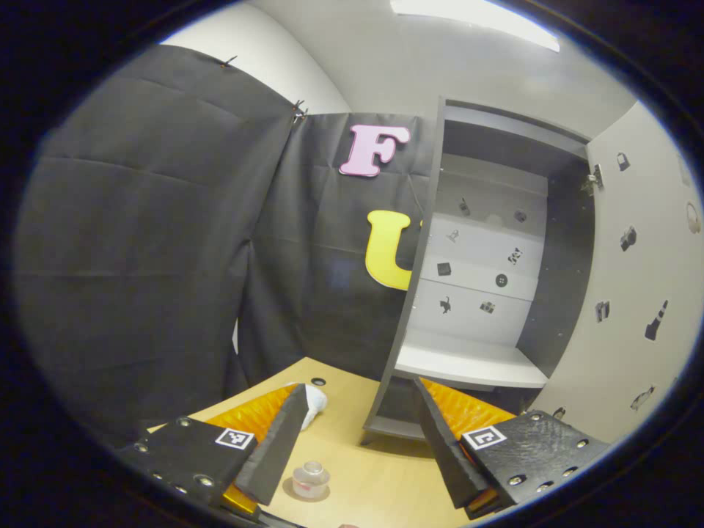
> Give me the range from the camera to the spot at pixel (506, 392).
48.3cm.
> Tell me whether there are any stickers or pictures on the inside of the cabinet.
Yes, several small dark pictures are on its back panel.
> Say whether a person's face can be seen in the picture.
No, none is visible.
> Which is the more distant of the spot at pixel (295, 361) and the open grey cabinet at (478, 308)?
The spot at pixel (295, 361).
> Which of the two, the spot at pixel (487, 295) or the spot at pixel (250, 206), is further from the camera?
The spot at pixel (250, 206).
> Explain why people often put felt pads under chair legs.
Felt pads help keep the chair from scratching the floor and make it quieter to move.
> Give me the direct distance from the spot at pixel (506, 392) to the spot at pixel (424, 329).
36.3cm.
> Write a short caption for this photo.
Robot gripper facing an open cabinet
